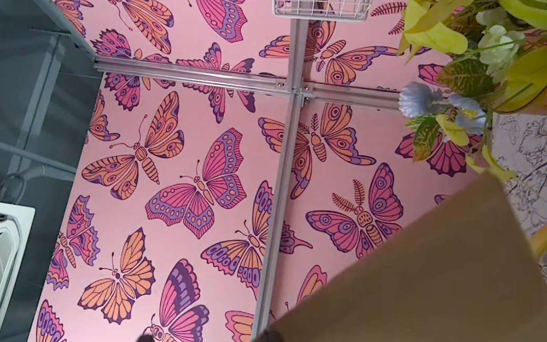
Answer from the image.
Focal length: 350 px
how far away is point x=201, y=327 from the camera in this shot
[1] 79.8 centimeters [2] 124.5 centimeters [3] 51.2 centimeters
Answer:
[1] 79.8 centimeters
How much distance separates the camera from point x=118, y=300?
[1] 164.3 centimeters [2] 80.9 centimeters
Answer:
[2] 80.9 centimeters
For point x=466, y=139 and point x=209, y=44, whose distance to the camera is larger?
[1] point x=209, y=44 [2] point x=466, y=139
Answer:
[1] point x=209, y=44
How much extra distance from the camera does point x=104, y=162 have compared with point x=301, y=10?
[1] 30.9 centimeters [2] 14.6 centimeters
Answer:
[1] 30.9 centimeters
